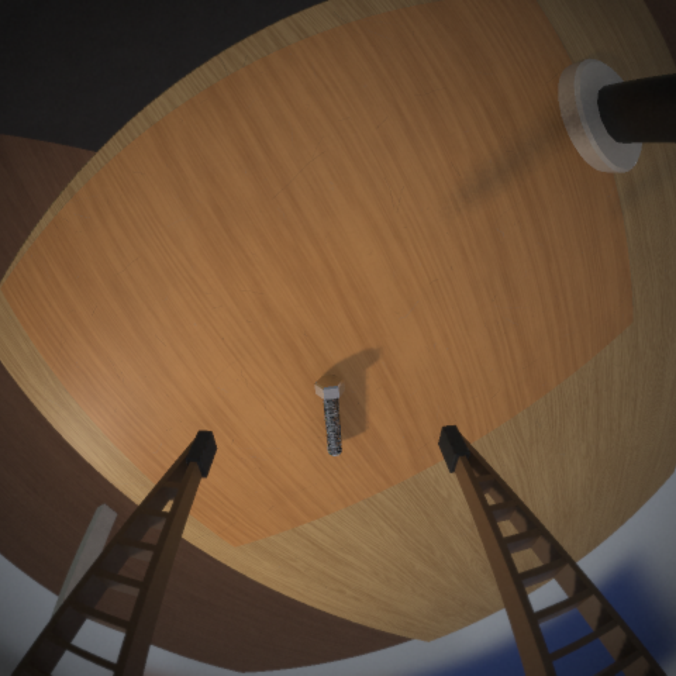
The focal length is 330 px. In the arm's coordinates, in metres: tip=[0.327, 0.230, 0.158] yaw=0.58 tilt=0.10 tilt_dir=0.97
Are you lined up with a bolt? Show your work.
Bolt: at (331, 393)
Going straight down, the gripper lands at: (314, 359)
Offset right in the picture ~ 0.008 m
Offset up in the picture ~ -0.015 m
Picture right, in the arm's axes = (cos(yaw), sin(yaw)) = (cos(0.58), sin(0.58)) = (0.836, 0.548)
Picture up, in the arm's axes = (-sin(yaw), cos(yaw)) = (-0.548, 0.836)
Move = offset right * picture right + offset up * picture up = 0.008 * (0.836, 0.548) + (-0.015) * (-0.548, 0.836) = (0.015, -0.008) m
New position = tip + move = (0.327, 0.230) + (0.015, -0.008) = (0.342, 0.222) m
Distance to move = sqrt(0.015**2 + (-0.008)**2) = 0.017 m
Lined up (within 0.02 m)? 0.017 < 0.02, so yes
